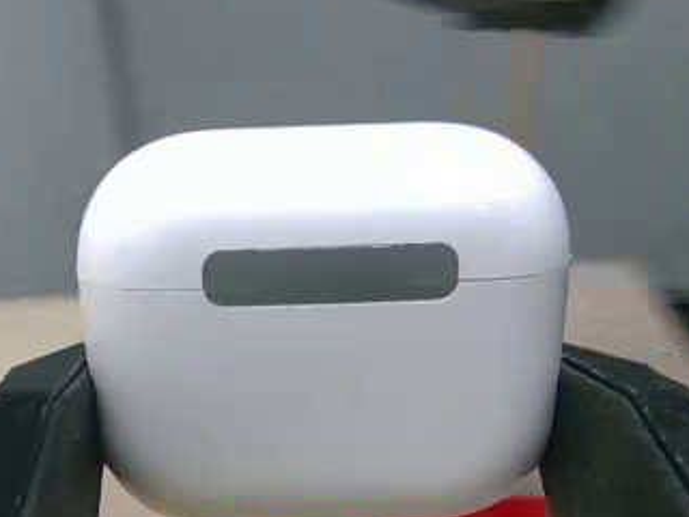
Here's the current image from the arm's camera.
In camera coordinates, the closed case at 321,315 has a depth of 8cm.
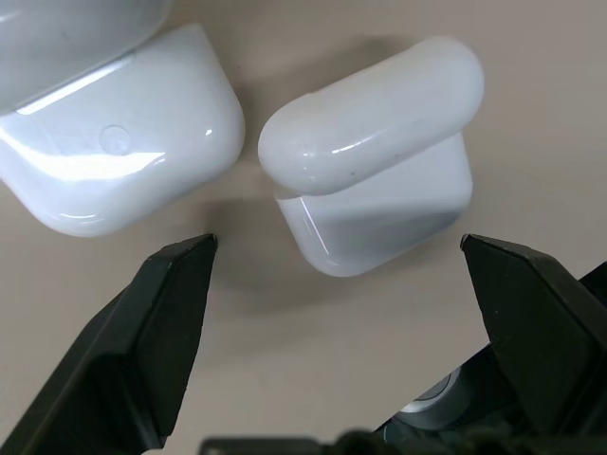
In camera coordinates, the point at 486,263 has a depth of 9cm.
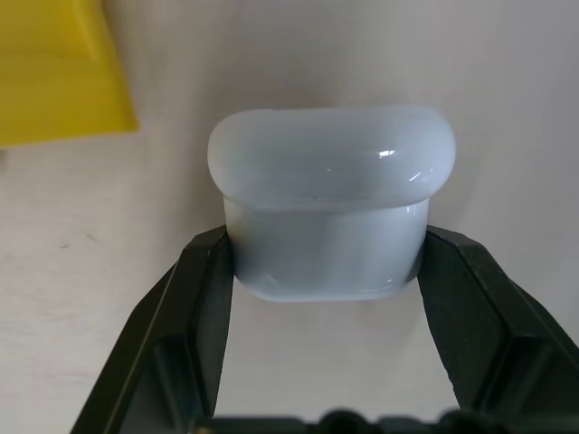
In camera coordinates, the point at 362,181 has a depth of 7cm.
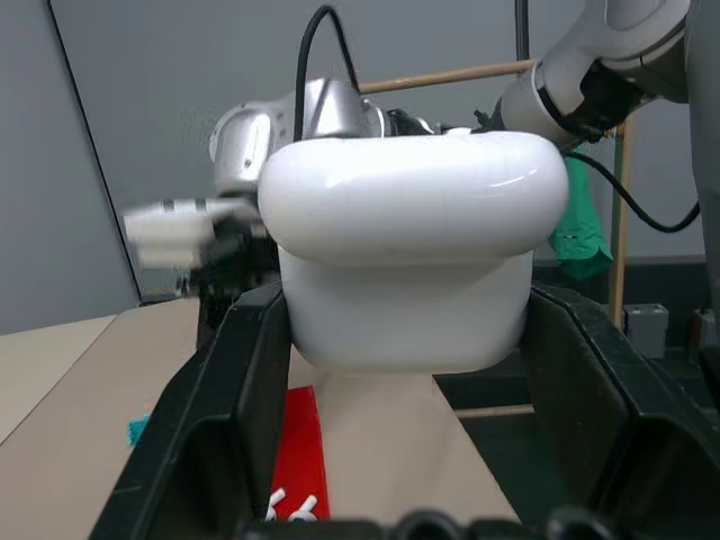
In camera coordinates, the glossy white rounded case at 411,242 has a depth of 7cm.
